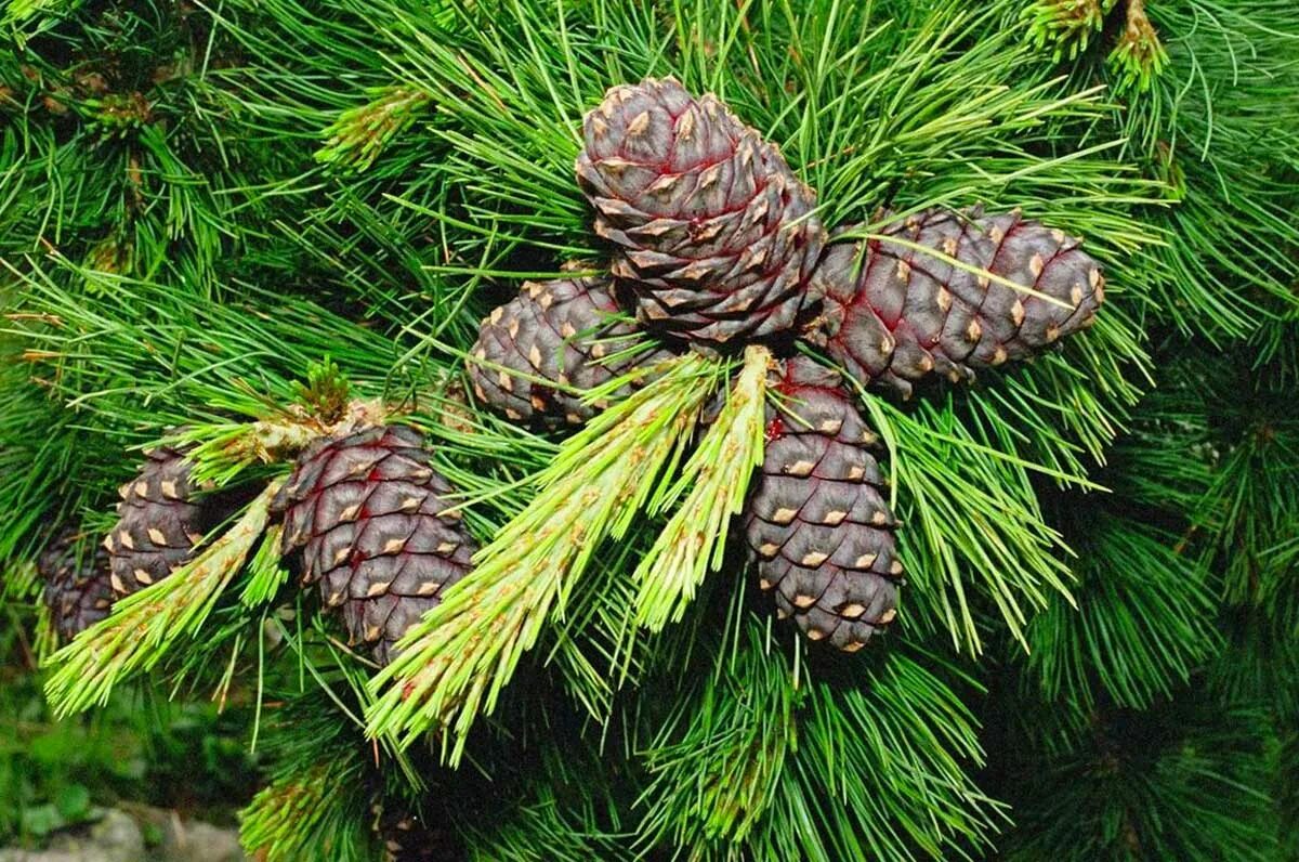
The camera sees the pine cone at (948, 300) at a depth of 0.493 meters.
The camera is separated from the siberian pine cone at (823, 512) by 0.491 meters.
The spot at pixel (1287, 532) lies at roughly 0.674 meters from the camera.
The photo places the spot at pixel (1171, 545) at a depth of 0.708 meters.
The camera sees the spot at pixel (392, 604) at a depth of 0.502 meters.
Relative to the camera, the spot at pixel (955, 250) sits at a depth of 0.495 meters.
